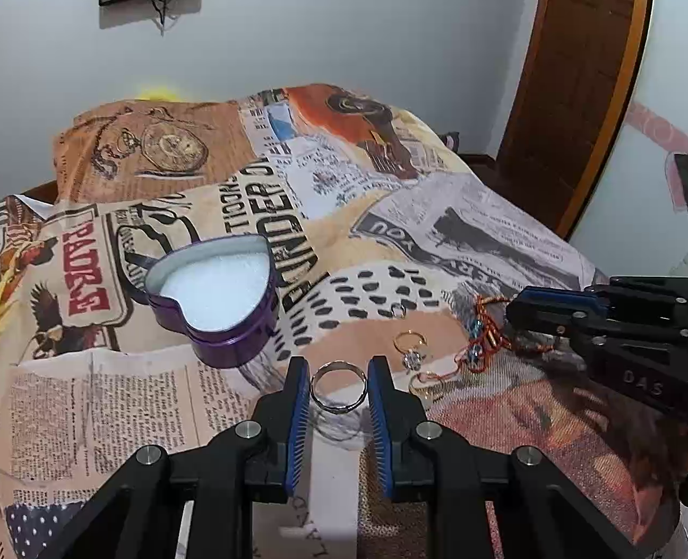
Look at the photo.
Depth reading at pixel x=481, y=412 (cm)? Roughly is fine. Number only.
=> 15
depth check: pixel x=347, y=441 beyond pixel x=226, y=257? Reply YES or NO.
=> NO.
Which of the two, pixel x=164, y=198 or pixel x=71, y=249, is further from the camera?
=> pixel x=164, y=198
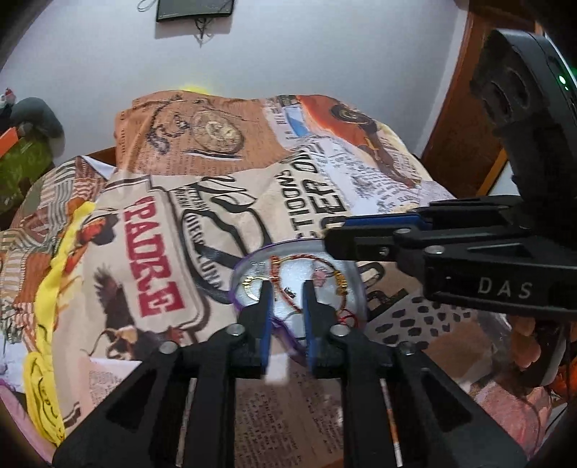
Depth reading at pixel x=261, y=403 (cm)? Roughly is fine. Number only.
=> 11
depth check: pixel x=139, y=69 beyond pixel x=412, y=111? Reply YES or NO.
=> NO.
Which of the two, pixel x=435, y=124 or pixel x=185, y=130, is further from the camera?
=> pixel x=435, y=124
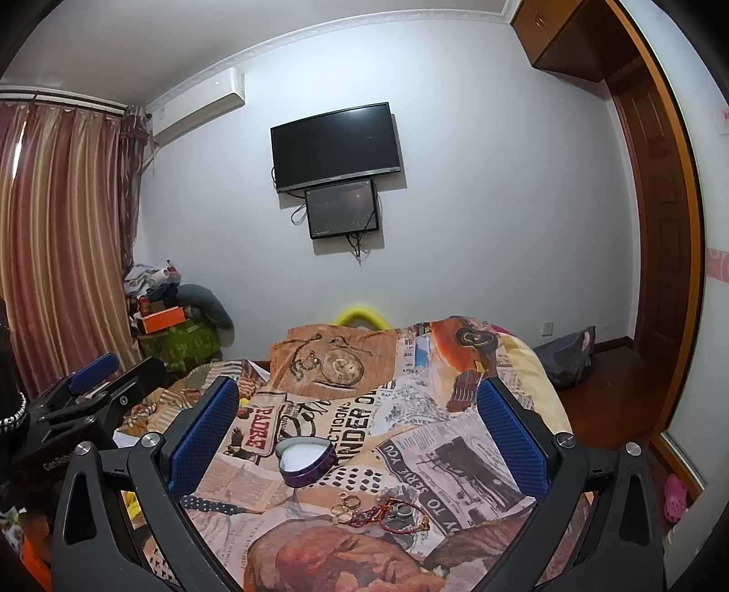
Depth reading at pixel x=318, y=230 (cm)? Roughly is fine. Number only.
=> 156
depth check: pixel x=212, y=182 beyond pixel x=442, y=79? Reply YES or NO.
=> YES.
